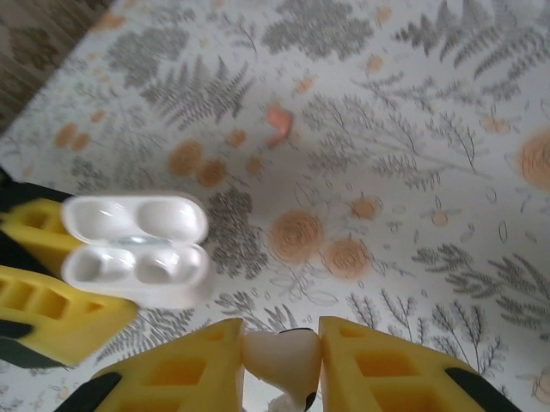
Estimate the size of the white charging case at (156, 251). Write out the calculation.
Actual size: about 5.7 cm
Endpoints: (73, 251), (204, 251)
Size in pixels = 204 - 73 = 131 px
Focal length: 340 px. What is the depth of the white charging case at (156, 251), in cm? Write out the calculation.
Depth = focal length * actual size / size in pixels = 340 * 5.7 / 131 = 14.8 cm
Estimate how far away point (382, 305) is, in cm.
20.7
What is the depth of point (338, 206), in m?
0.24
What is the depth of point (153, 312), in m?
0.27
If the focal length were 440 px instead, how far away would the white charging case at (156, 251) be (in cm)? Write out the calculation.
Depth = focal length * actual size / size in pixels = 440 * 5.7 / 131 = 19.1 cm
